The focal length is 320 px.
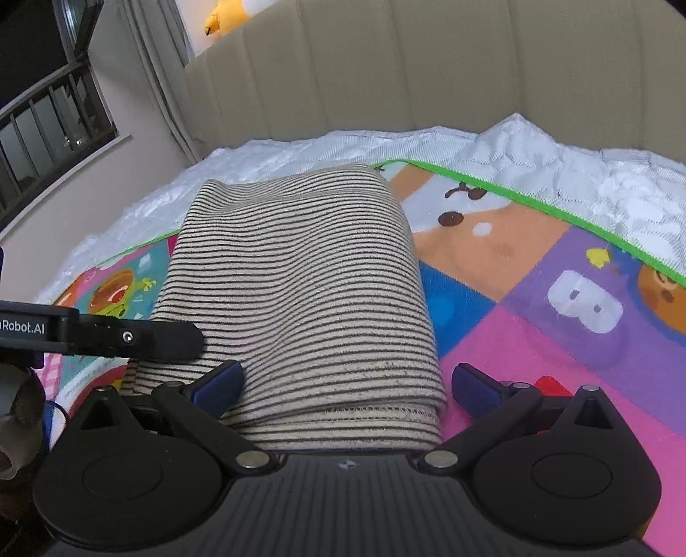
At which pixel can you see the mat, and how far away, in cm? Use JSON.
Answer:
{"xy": [536, 334], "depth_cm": 14.7}

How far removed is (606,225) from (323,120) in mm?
526

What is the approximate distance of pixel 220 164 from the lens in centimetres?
66.9

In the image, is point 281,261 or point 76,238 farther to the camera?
point 76,238

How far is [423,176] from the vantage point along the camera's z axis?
31.2cm

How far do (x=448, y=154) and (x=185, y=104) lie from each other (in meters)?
1.54

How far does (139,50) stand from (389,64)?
1.52 metres

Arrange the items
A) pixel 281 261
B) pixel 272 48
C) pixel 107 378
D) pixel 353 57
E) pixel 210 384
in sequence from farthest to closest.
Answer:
pixel 272 48, pixel 353 57, pixel 107 378, pixel 281 261, pixel 210 384

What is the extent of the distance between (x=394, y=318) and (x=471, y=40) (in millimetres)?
429

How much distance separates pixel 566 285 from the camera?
16.1 centimetres

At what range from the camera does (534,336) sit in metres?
0.15

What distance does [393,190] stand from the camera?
0.31 metres

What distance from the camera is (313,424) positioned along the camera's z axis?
0.10 m

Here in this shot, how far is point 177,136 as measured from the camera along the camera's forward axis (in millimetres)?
1361

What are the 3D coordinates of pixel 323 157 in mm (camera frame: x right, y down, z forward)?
(-36, -210, 482)

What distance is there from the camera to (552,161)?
0.28m

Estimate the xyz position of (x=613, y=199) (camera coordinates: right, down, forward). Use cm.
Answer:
(25.3, -8.5, 21.7)

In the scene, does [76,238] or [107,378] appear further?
[76,238]
